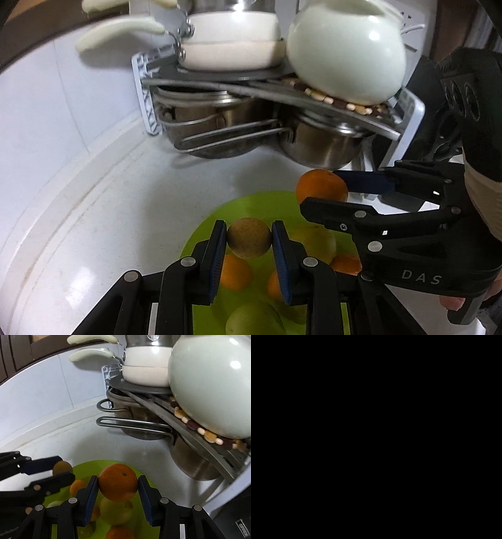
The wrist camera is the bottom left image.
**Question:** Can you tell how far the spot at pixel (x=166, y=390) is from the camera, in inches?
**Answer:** Approximately 7.7 inches.

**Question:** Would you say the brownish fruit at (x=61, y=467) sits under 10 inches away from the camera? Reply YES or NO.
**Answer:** YES

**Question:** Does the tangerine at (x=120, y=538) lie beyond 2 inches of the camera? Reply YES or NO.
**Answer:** YES

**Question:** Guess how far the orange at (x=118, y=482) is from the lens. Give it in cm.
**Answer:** Its depth is about 10.1 centimetres.

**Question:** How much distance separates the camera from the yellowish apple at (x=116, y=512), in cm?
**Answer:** The depth is 13.1 centimetres.

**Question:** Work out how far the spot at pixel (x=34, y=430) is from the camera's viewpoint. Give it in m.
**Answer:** Estimated at 0.325 metres.

